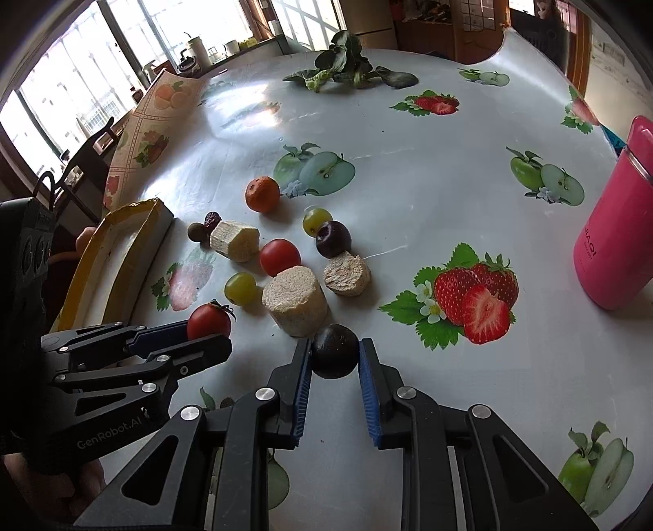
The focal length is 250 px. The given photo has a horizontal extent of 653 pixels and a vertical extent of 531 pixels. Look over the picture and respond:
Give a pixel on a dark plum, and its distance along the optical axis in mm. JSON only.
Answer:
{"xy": [335, 356], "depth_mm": 113}

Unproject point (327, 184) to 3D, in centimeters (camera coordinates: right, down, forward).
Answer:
(-0.6, -9.2, 22.9)

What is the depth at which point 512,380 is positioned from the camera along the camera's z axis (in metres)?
0.110

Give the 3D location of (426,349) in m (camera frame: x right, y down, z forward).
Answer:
(0.055, 0.041, 0.137)

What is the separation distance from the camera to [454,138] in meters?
0.216

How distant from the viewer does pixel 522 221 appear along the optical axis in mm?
157

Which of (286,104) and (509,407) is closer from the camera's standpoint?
(509,407)

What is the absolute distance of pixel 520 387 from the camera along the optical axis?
106mm

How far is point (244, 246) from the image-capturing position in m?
0.200

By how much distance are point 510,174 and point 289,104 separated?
309 millimetres

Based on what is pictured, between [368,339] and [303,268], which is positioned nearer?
[368,339]

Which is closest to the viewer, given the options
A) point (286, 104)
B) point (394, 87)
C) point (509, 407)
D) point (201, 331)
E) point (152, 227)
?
point (509, 407)

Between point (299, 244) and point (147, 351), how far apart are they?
145 mm

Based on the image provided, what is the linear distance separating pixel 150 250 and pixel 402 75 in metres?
0.432

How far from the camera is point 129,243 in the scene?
29.4cm

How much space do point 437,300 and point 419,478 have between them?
123 mm

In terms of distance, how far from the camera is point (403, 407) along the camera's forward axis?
0.070m

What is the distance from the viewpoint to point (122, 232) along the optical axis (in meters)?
0.317
